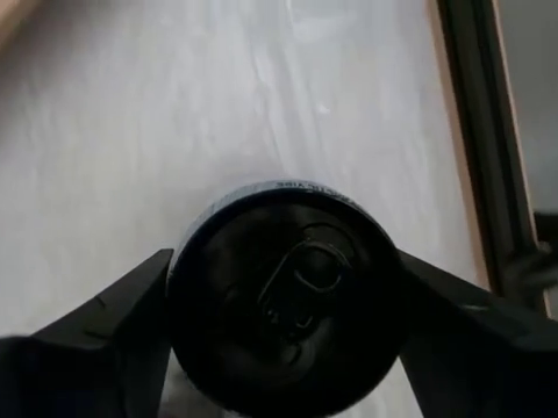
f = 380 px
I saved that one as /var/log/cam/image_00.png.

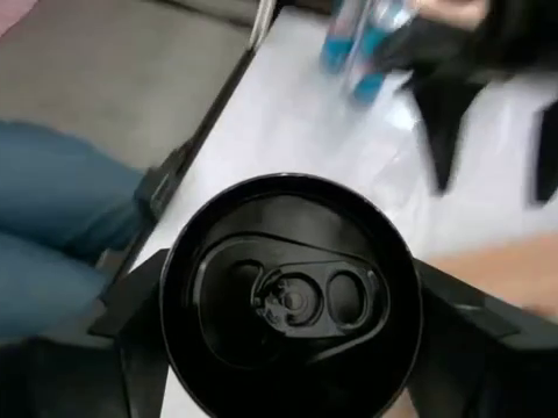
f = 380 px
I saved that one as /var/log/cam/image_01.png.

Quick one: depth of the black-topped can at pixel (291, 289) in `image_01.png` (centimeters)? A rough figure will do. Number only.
8

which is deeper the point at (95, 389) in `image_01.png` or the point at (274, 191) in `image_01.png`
point at (274, 191) in `image_01.png`

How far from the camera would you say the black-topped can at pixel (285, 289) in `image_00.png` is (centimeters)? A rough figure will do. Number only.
9

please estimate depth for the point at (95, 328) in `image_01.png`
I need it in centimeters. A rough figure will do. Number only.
6

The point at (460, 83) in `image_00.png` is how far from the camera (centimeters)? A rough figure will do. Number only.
24

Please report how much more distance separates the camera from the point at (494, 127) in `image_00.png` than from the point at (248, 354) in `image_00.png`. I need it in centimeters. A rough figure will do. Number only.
15

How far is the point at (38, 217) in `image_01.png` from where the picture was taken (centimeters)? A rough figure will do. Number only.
51

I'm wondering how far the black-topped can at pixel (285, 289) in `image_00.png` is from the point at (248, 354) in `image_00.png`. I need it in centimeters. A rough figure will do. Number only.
2

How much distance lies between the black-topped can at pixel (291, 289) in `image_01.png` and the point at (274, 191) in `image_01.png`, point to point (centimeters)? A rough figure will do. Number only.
2

